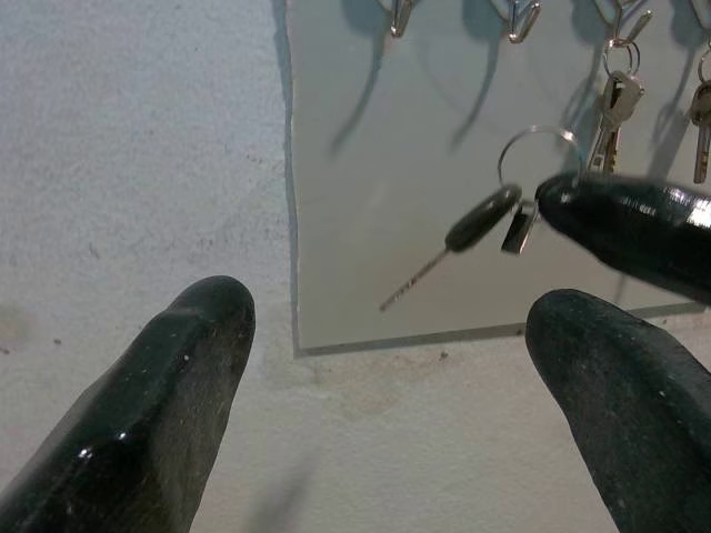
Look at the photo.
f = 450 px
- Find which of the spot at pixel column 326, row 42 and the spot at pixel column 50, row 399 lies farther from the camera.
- The spot at pixel column 50, row 399.
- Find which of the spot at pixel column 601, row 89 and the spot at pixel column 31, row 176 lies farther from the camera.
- The spot at pixel column 601, row 89.
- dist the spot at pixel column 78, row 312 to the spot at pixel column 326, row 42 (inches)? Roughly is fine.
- 7 inches.
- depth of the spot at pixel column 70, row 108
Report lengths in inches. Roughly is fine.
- 8 inches.
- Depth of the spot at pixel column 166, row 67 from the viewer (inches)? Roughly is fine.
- 8 inches.
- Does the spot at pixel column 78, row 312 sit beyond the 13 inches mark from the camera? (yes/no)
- No.
